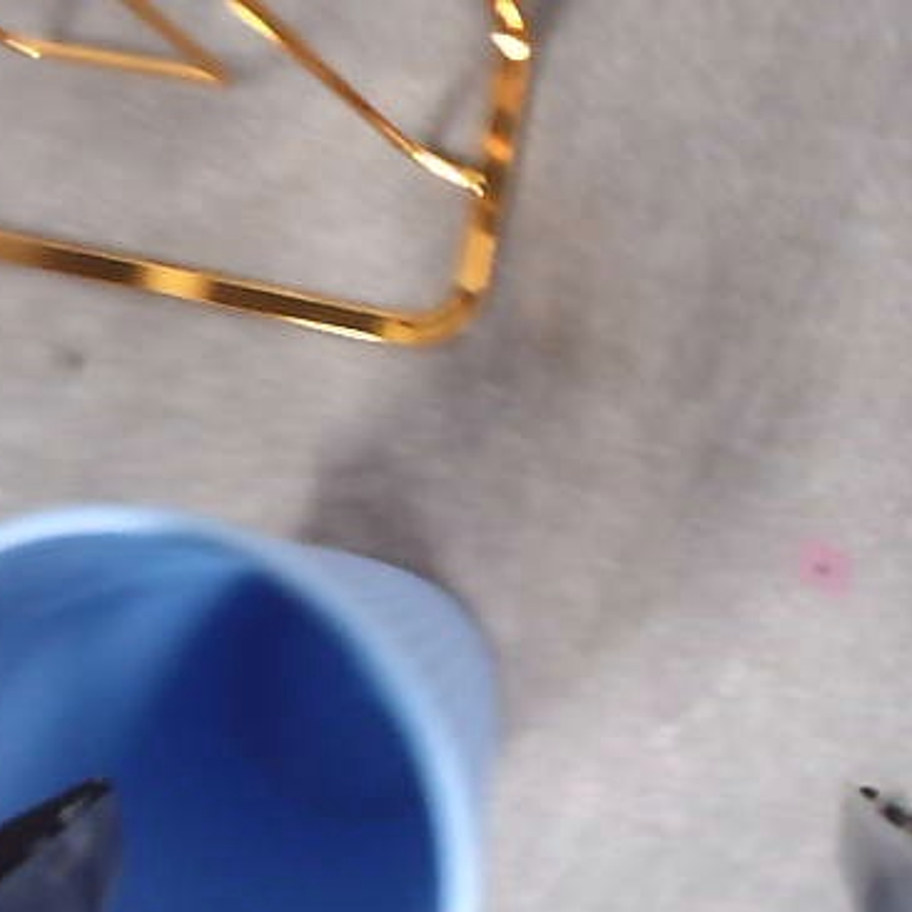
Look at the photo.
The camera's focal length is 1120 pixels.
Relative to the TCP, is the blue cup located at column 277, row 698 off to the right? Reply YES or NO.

NO

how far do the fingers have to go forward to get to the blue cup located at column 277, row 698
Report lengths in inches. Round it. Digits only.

4

